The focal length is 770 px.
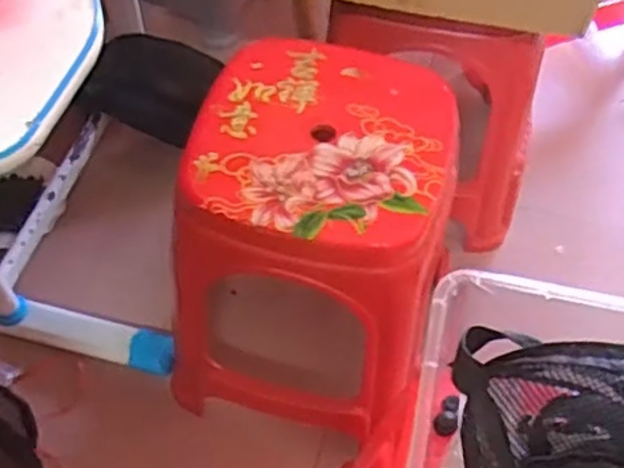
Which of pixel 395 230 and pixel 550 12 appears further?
pixel 550 12

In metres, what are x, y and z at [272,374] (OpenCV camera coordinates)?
(-0.055, 0.192, 1.056)

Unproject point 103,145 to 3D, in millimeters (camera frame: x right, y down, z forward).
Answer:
(-332, -141, 1224)

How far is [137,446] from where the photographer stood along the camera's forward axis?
1050 mm

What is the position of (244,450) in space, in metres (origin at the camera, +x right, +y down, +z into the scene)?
(-0.095, 0.301, 1.074)

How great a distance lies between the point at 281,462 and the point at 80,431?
275 mm

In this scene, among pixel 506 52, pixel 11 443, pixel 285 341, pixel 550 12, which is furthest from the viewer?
pixel 285 341

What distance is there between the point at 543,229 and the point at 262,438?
55.2 centimetres

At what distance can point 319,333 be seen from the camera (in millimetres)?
1192

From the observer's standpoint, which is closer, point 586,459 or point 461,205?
point 586,459

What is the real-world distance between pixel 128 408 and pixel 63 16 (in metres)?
0.62

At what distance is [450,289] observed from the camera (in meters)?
0.49

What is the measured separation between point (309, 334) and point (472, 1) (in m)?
0.58

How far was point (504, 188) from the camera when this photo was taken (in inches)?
45.05

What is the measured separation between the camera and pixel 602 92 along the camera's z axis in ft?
4.89

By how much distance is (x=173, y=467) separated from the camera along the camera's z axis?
3.478 ft

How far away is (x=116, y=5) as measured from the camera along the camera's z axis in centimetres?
120.8

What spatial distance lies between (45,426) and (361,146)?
57.7 centimetres

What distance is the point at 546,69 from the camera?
147.9 cm

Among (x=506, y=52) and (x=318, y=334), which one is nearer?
(x=506, y=52)

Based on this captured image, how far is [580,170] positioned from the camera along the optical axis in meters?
1.29

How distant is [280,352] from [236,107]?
19.55 inches

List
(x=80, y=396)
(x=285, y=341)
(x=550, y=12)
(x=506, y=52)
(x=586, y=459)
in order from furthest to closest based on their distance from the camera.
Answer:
(x=285, y=341) → (x=80, y=396) → (x=506, y=52) → (x=550, y=12) → (x=586, y=459)
